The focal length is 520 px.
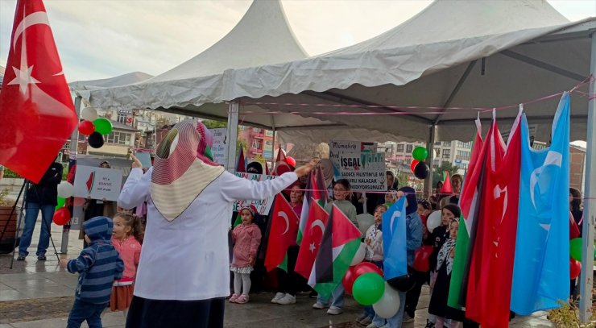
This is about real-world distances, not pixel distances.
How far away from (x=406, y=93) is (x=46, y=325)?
6.49 metres

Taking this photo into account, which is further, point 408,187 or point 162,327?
point 408,187

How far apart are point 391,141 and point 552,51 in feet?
20.0

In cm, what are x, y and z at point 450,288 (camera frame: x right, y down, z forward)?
(141, 115, 486)

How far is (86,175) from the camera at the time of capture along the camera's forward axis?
8.79 meters

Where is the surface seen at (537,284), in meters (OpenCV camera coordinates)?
(2.02, 1.01, 4.41)

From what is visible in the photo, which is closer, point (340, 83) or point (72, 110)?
point (72, 110)

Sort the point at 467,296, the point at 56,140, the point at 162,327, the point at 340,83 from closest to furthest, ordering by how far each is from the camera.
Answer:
the point at 162,327 < the point at 56,140 < the point at 467,296 < the point at 340,83

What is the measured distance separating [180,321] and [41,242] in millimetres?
6927

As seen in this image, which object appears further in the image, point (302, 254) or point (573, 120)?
point (573, 120)

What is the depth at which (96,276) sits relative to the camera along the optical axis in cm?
438

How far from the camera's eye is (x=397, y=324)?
597 centimetres

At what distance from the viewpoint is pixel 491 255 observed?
4.54 m

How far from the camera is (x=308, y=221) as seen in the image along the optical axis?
659 cm

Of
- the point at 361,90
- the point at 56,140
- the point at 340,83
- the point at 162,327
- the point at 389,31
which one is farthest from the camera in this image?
the point at 361,90

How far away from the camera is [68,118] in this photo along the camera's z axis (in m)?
3.96

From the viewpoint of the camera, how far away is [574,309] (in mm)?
4250

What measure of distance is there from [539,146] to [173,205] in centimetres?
897

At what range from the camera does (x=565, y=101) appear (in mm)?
4578

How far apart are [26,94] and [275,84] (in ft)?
10.2

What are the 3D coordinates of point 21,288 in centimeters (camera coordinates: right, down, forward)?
(-368, 165, 698)

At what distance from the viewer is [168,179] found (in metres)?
3.31

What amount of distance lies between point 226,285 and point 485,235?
244cm
